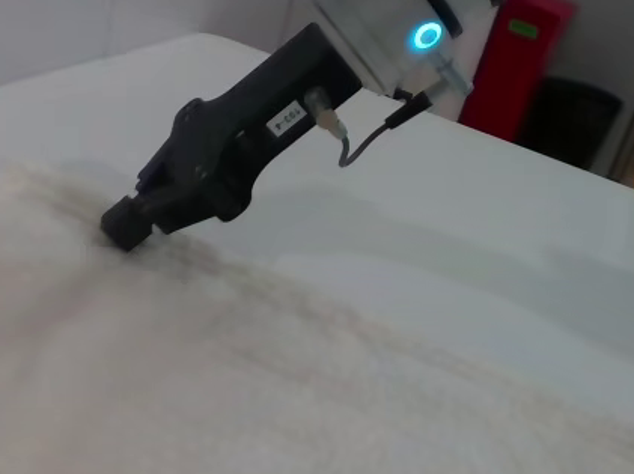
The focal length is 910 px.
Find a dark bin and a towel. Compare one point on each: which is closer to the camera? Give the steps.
Dark bin: at (576, 122), depth ≈ 263.4 cm
Towel: at (190, 402), depth ≈ 37.0 cm
Compare the depths: 37.0 < 263.4
Closer: towel
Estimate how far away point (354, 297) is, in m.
0.485
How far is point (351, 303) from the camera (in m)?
0.476
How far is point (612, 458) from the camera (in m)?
0.407
